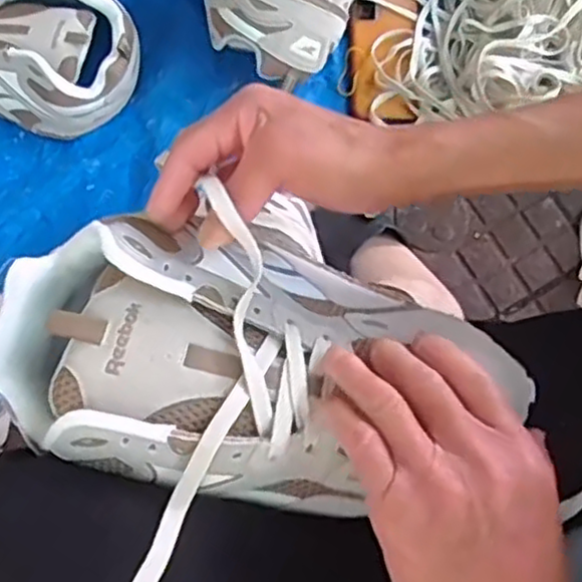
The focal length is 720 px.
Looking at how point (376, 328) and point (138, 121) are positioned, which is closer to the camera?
point (376, 328)

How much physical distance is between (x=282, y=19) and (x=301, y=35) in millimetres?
26

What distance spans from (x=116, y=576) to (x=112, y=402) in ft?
0.223

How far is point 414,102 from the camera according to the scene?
74.9cm

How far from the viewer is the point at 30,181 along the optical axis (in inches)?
28.66

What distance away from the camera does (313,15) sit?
66.5cm

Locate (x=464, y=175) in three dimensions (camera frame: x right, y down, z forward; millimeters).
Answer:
(78, -53, 327)

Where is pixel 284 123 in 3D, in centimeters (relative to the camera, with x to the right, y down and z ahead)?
(-0.3, -7.3, 31.2)

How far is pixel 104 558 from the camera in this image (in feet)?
0.945

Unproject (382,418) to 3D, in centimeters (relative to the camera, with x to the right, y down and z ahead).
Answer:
(3.6, 5.0, 29.0)

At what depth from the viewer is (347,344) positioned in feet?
1.127

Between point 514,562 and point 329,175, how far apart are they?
0.165 metres

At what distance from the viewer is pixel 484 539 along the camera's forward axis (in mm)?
264

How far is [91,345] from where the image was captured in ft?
1.041

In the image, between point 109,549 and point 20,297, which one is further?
point 20,297

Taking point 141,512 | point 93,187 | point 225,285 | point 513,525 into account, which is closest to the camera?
point 513,525

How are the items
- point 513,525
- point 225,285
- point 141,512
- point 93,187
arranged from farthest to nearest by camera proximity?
1. point 93,187
2. point 225,285
3. point 141,512
4. point 513,525

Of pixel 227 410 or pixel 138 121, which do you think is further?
pixel 138 121

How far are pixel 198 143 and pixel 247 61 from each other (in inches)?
17.26

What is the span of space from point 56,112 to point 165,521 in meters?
0.508

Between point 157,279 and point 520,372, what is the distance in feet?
0.567

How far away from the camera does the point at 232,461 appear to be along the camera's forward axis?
0.315 metres

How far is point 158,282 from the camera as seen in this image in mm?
320
